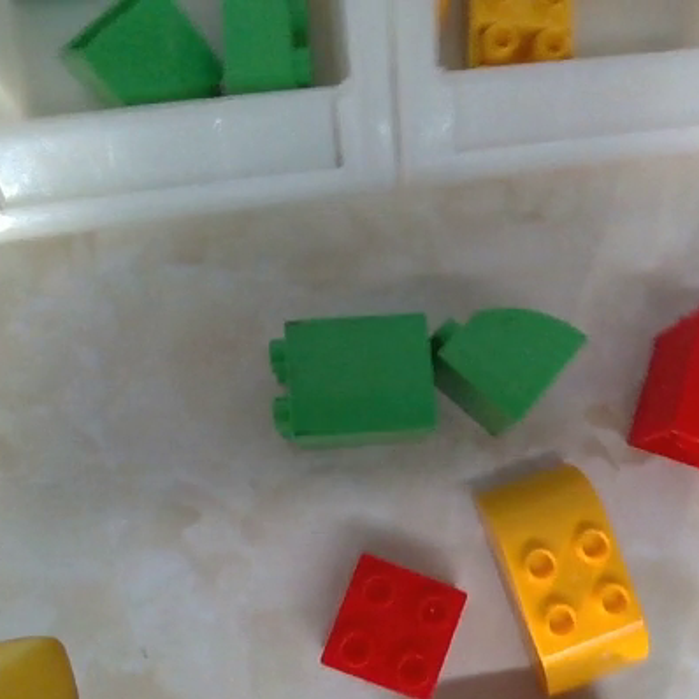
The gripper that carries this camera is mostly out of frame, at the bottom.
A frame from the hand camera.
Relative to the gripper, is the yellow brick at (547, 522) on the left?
No
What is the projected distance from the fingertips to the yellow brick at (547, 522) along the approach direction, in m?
~0.095 meters
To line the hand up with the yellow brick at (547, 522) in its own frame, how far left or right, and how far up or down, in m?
0.037 meters to the right, then 0.038 meters down
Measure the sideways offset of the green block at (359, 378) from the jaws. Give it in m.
0.015 meters to the left
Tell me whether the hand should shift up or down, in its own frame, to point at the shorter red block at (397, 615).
Down
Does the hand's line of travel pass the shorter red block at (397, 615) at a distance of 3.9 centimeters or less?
No
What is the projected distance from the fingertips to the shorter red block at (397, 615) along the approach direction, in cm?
~7.6 centimeters
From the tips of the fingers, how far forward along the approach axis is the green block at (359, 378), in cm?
~10.0 centimeters
